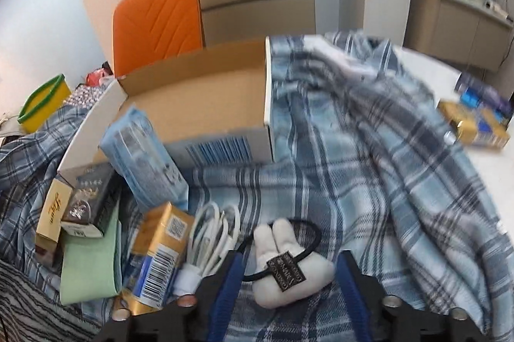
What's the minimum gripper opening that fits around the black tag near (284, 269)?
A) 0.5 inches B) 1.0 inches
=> A
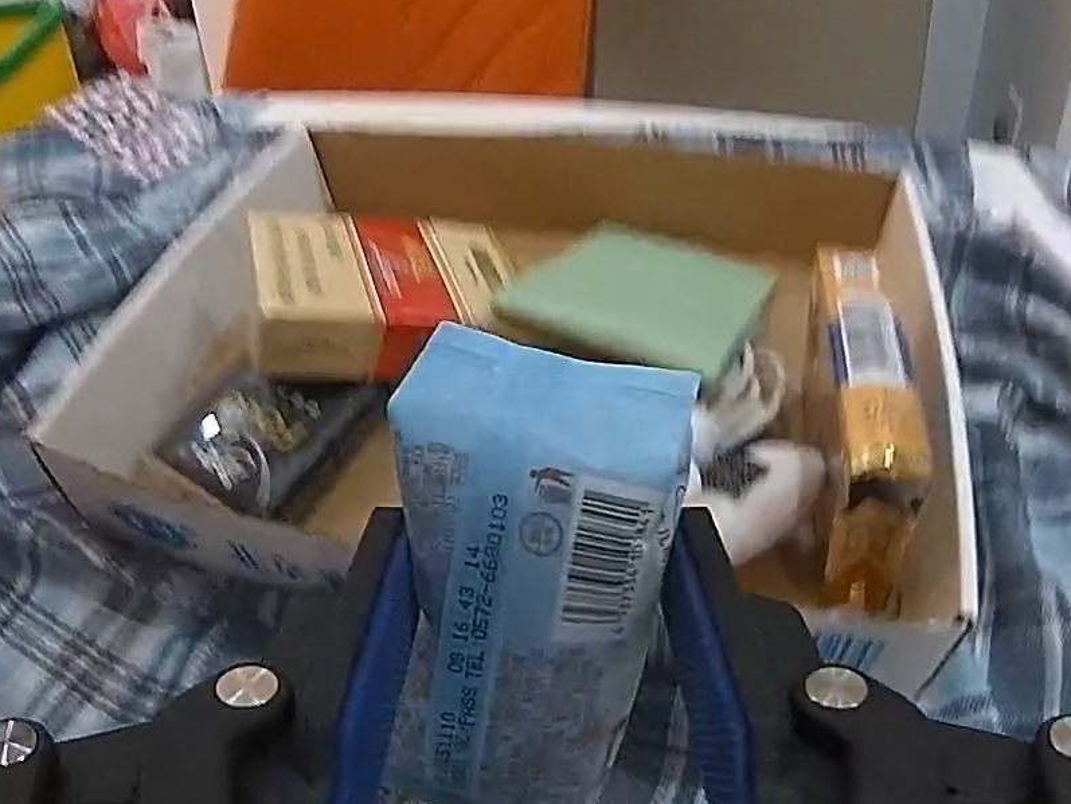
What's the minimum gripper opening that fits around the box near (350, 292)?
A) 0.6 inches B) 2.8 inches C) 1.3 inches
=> B
